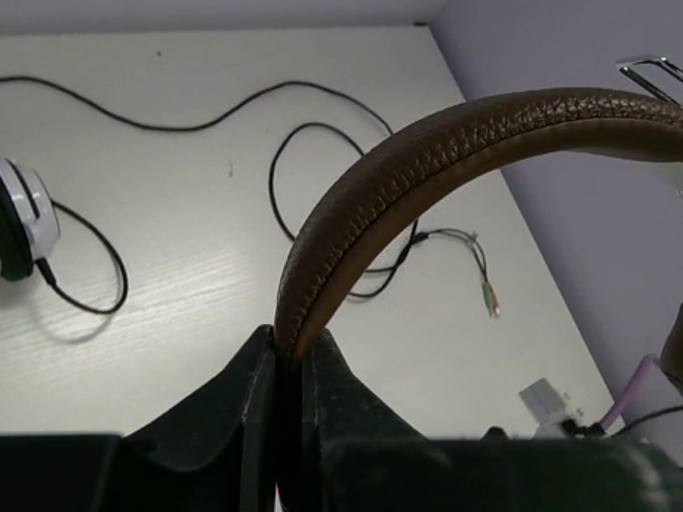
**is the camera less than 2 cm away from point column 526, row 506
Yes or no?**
No

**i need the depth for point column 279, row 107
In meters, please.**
It's about 0.730 m away.

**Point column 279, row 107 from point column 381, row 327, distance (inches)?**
I'd say 11.9 in.

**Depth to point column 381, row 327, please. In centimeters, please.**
Its depth is about 69.0 cm.

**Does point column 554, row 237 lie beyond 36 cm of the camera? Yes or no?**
Yes

